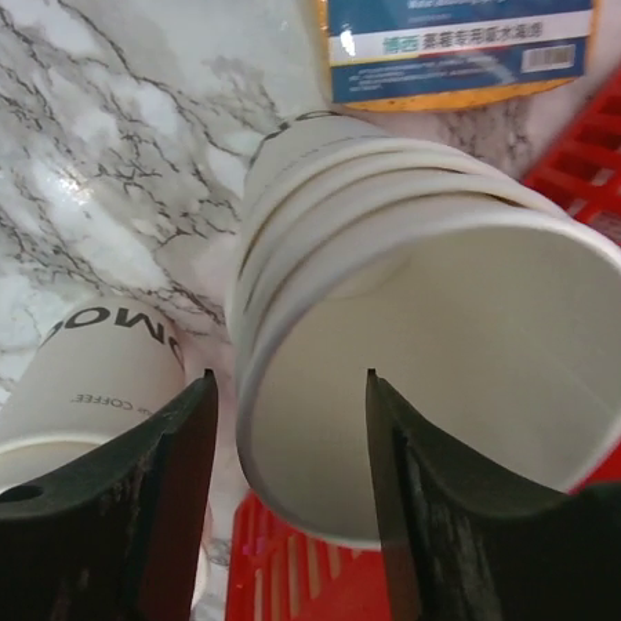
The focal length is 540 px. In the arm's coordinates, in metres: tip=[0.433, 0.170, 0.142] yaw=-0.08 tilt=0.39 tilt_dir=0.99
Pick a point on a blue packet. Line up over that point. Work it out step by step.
Blue packet: at (461, 35)
Where the gripper would land: (290, 386)
Gap right in the picture ≈ 0.079 m
Gap up in the picture ≈ 0.081 m
Picture right, in the arm's axes = (cos(yaw), sin(yaw)) = (cos(-0.08), sin(-0.08)) = (0.997, -0.080)
Picture up, in the arm's axes = (-sin(yaw), cos(yaw)) = (0.080, 0.997)
Move = gap right * picture right + gap up * picture up = 0.079 * (0.997, -0.080) + 0.081 * (0.080, 0.997) = (0.085, 0.074) m
Target = tip + move = (0.433, 0.170) + (0.085, 0.074) = (0.518, 0.244) m
Distance to move = sqrt(0.085^2 + 0.074^2) = 0.113 m
Already lined up (within 0.02 m)? 0.113 >= 0.02, so no
